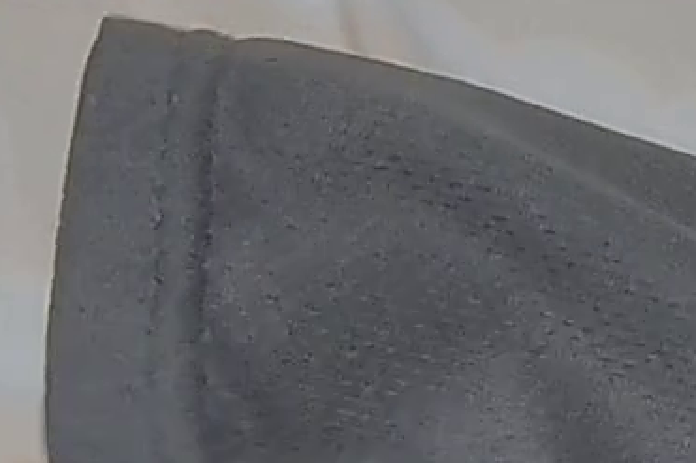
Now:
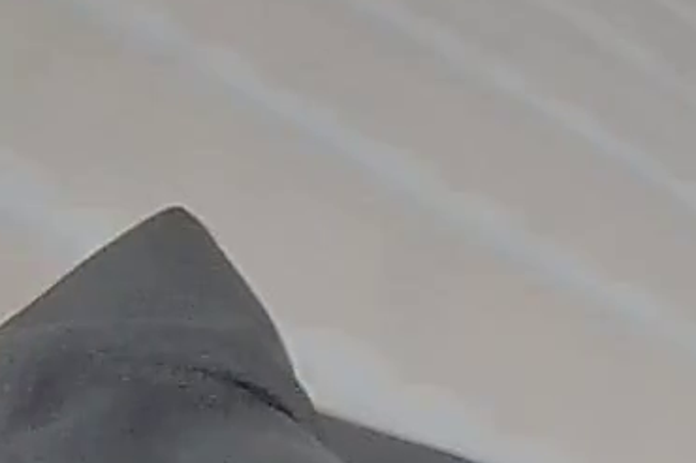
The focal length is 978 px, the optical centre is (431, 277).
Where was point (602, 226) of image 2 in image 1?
out of view
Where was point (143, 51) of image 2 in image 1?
out of view
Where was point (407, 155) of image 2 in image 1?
out of view
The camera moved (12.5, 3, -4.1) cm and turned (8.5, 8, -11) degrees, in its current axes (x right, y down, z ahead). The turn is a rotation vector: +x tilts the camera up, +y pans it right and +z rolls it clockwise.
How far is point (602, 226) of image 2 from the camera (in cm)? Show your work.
Match in image 1: out of view, so can't triangulate
Estimated depth ≈ 31.3 cm
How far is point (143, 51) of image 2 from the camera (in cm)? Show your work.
Match in image 1: out of view, so can't triangulate
Estimated depth ≈ 25.5 cm
